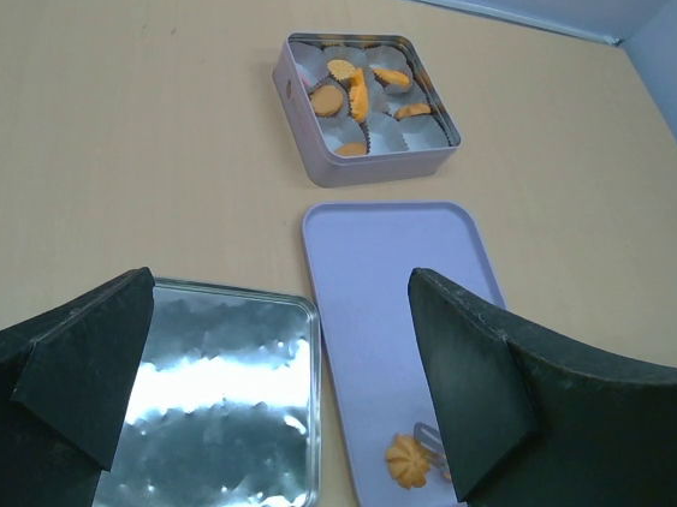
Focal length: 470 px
is the orange flower cookie near [405, 460] more right than the gripper fingers
yep
Estimate the distance between the camera and the orange flower cookie near [405, 460]. Tell me briefly.
Looks like 40.5 cm.
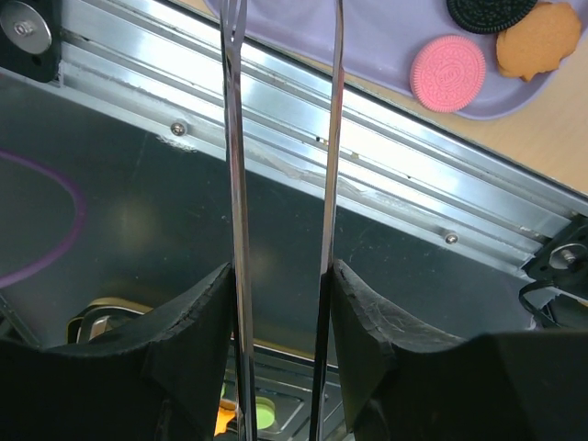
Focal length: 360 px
is the pink round near [447, 72] more right than the gripper fingers
yep
Estimate the distance between the camera and the pink round near [447, 72]. Tell me briefly.
Looks like 21.7 cm.
